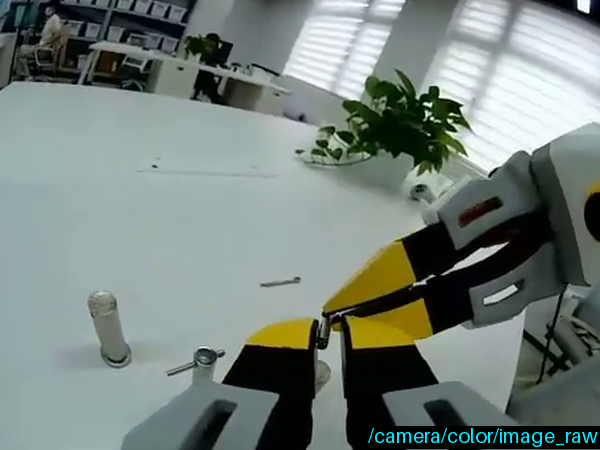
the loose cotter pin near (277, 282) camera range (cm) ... 31.4
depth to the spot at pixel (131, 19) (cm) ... 317.7
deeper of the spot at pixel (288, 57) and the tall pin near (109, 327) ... spot at pixel (288, 57)
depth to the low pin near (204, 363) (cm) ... 13.7
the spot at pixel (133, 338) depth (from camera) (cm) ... 18.4
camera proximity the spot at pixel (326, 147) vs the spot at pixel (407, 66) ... spot at pixel (326, 147)
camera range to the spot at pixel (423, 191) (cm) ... 85.7
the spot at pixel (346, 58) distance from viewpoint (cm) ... 310.2
